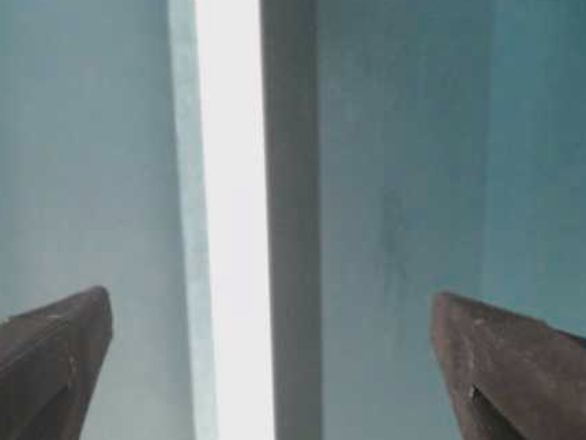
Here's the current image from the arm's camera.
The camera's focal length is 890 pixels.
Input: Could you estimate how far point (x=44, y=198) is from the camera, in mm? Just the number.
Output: 274
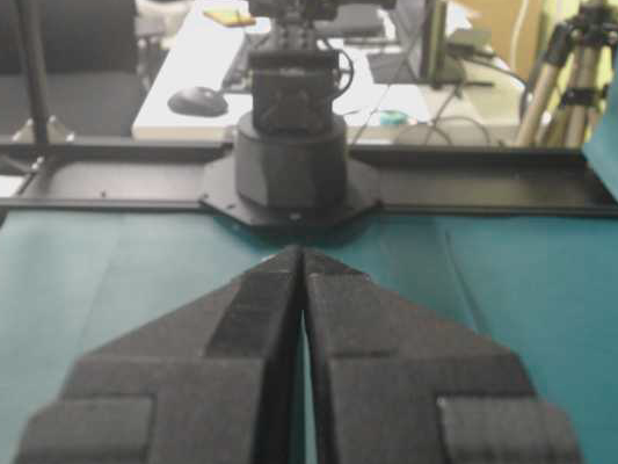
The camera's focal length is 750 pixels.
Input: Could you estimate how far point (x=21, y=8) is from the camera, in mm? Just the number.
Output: 856
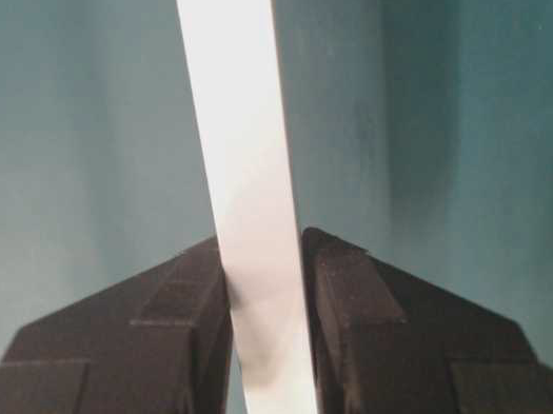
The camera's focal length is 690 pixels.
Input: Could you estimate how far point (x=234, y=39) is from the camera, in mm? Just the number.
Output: 113
